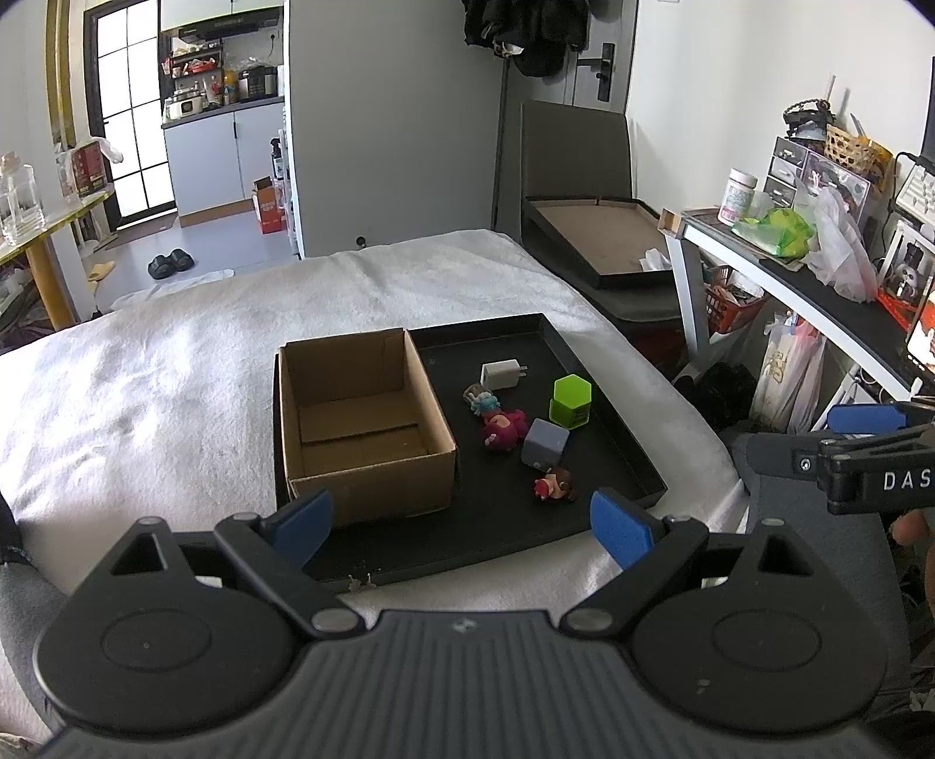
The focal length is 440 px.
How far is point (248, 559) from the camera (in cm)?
7.3
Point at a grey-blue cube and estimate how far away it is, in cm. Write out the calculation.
Location: (545, 444)
Edges: (536, 469), (553, 423)
Apparent span = √((553 − 536)² + (469 − 423)²) = 49 px
Actual span ≈ 5.3 cm
Depth = focal length × actual span / apparent span = 440 × 5.3 / 49 = 47.6 cm
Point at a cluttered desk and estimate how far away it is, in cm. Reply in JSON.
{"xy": [819, 275], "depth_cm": 42.5}
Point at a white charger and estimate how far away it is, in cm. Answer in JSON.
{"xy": [501, 375], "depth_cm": 54.9}
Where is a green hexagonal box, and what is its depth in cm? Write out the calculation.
Location: (570, 400)
Edges: (551, 399), (591, 404)
Apparent span = √((591 − 551)² + (404 − 399)²) = 40 px
Actual span ≈ 4.7 cm
Depth = focal length × actual span / apparent span = 440 × 4.7 / 40 = 51.7 cm
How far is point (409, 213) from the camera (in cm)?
180.0
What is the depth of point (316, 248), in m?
1.722
